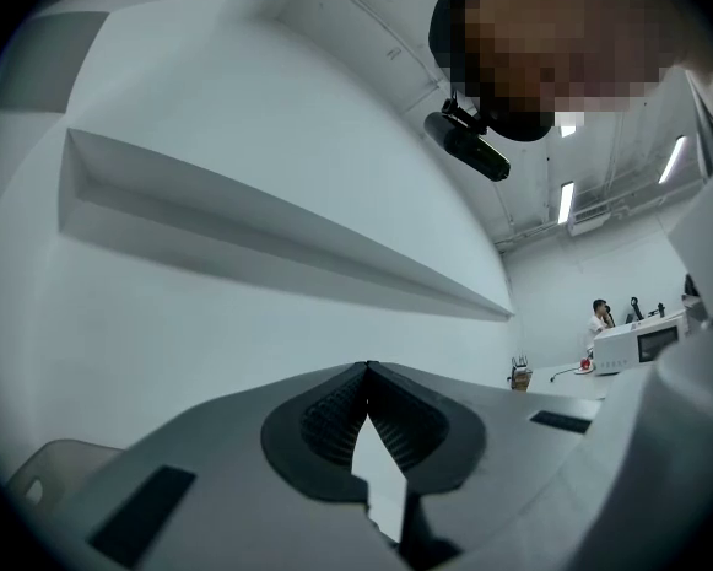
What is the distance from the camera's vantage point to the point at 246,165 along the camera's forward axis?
0.961 ft

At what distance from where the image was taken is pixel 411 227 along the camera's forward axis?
0.686 metres

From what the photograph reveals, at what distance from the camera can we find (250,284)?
1.361 ft

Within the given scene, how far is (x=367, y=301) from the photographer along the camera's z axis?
0.662m

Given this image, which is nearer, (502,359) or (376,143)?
(376,143)

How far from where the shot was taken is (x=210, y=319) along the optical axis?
1.116 feet

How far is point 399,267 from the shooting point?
0.688 metres

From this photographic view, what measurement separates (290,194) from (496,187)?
280.8 cm

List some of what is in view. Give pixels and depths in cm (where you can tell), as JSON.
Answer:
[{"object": "white shelf", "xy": [275, 226], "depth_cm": 43.3}, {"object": "person", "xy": [599, 317]}]

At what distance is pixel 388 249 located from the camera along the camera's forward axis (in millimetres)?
553

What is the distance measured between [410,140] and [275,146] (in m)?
1.228

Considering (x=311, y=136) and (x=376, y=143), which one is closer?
(x=311, y=136)

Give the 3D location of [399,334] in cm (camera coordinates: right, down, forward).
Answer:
(17.6, 20.4, 74.2)

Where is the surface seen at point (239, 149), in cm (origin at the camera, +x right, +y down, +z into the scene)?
(-24.1, -27.3, 28.7)

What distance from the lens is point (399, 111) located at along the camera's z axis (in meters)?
1.221

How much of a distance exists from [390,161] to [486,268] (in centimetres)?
151.9

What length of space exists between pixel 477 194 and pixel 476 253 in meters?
1.319

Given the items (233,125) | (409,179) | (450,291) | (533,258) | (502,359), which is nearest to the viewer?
(233,125)
